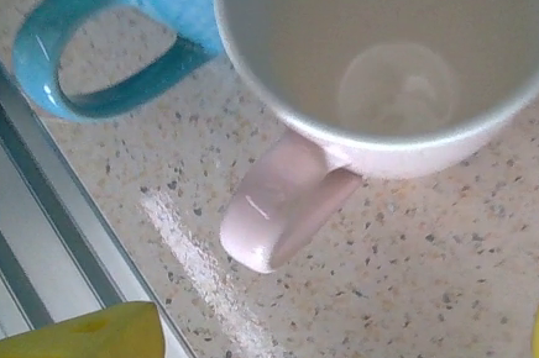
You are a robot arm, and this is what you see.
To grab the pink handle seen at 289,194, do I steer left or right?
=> left
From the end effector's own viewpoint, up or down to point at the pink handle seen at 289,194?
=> up
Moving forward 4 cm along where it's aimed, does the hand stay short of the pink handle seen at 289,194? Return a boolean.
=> False
